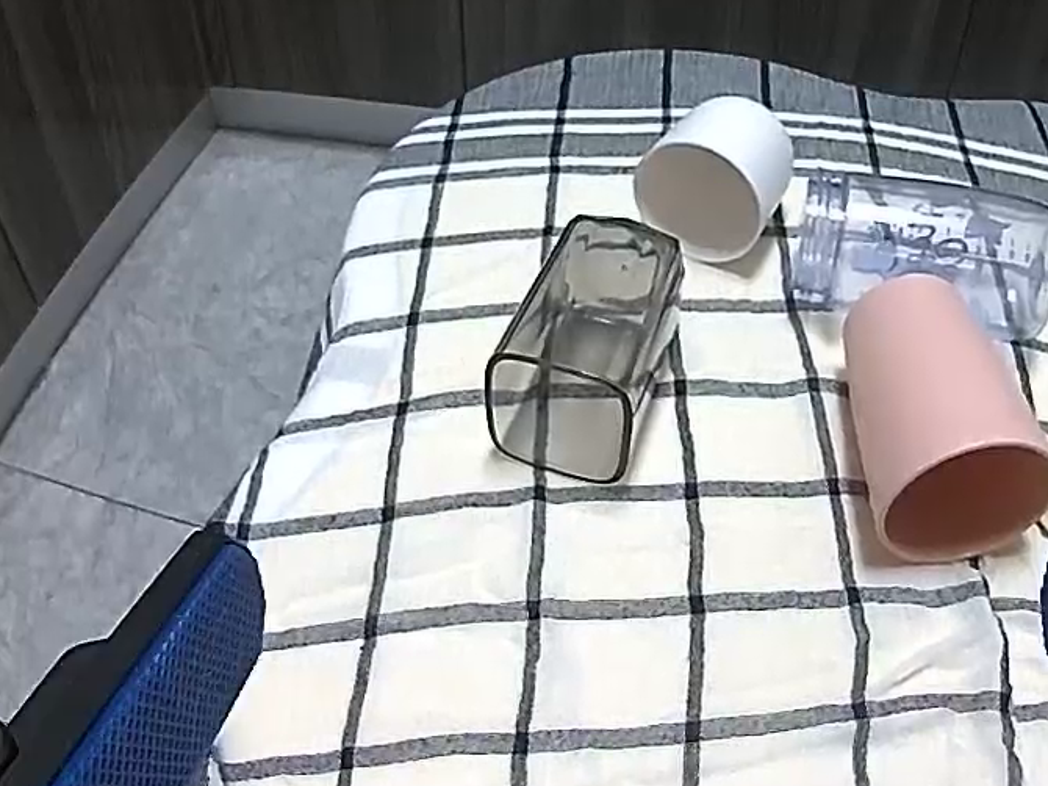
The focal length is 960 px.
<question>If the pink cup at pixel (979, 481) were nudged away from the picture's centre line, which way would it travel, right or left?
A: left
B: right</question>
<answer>B: right</answer>
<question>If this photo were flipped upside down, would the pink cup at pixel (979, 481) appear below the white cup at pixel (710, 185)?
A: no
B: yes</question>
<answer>A: no</answer>
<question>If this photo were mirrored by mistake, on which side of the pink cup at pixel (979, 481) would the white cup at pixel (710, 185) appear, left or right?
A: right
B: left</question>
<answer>A: right</answer>
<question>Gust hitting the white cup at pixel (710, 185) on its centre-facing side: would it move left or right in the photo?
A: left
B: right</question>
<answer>B: right</answer>
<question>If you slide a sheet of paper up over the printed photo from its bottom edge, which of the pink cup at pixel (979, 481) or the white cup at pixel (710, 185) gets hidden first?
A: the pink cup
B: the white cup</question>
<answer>A: the pink cup</answer>
